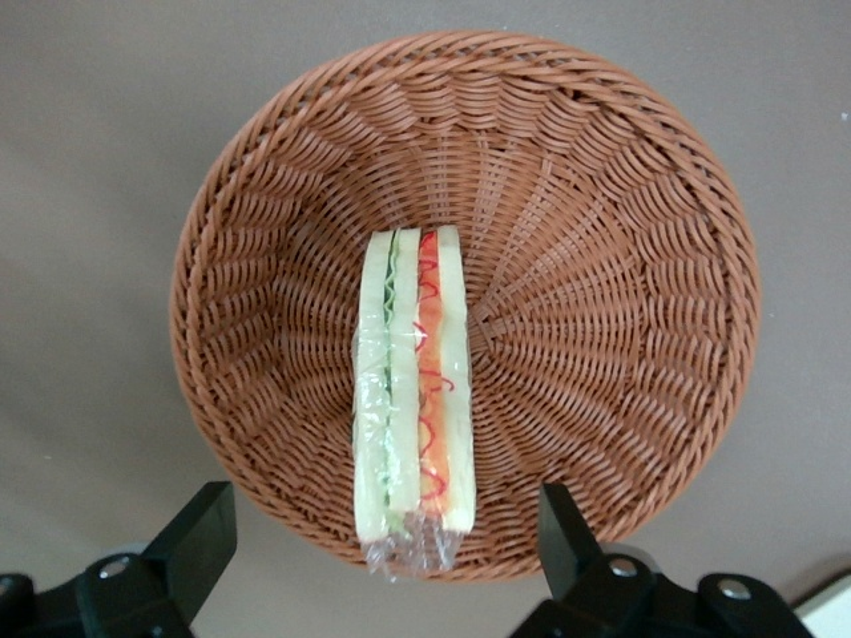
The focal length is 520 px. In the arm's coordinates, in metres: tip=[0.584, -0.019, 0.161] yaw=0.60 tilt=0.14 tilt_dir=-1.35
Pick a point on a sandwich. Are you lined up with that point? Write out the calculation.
Sandwich: at (412, 399)
Going straight down, the gripper lands at: (406, 412)
Offset right in the image: about 0.003 m
Offset up in the image: about 0.004 m
Image right, in the arm's axes = (cos(yaw), sin(yaw)) = (cos(0.60), sin(0.60)) = (0.825, 0.565)
Image up, in the arm's axes = (-sin(yaw), cos(yaw)) = (-0.565, 0.825)
Move = offset right * image right + offset up * image up = 0.003 * (0.825, 0.565) + 0.004 * (-0.565, 0.825) = (0.000, 0.005) m
Target = tip + move = (0.584, -0.019) + (0.000, 0.005) = (0.584, -0.014) m
Length of the move = sqrt(0.000^2 + 0.005^2) = 0.005 m
Lined up (within 0.02 m)? 0.005 < 0.02, so yes
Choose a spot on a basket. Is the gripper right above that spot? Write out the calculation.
Basket: at (599, 266)
Going straight down, the gripper lands at: (406, 412)
Offset right in the image: about 0.101 m
Offset up in the image: about 0.045 m
Image right, in the arm's axes = (cos(yaw), sin(yaw)) = (cos(0.60), sin(0.60)) = (0.825, 0.565)
Image up, in the arm's axes = (-sin(yaw), cos(yaw)) = (-0.565, 0.825)
Move = offset right * image right + offset up * image up = 0.101 * (0.825, 0.565) + 0.045 * (-0.565, 0.825) = (0.058, 0.094) m
Target = tip + move = (0.584, -0.019) + (0.058, 0.094) = (0.642, 0.075) m
Length of the move = sqrt(0.058^2 + 0.094^2) = 0.110 m
Lined up (within 0.02 m)? 0.110 >= 0.02, so no
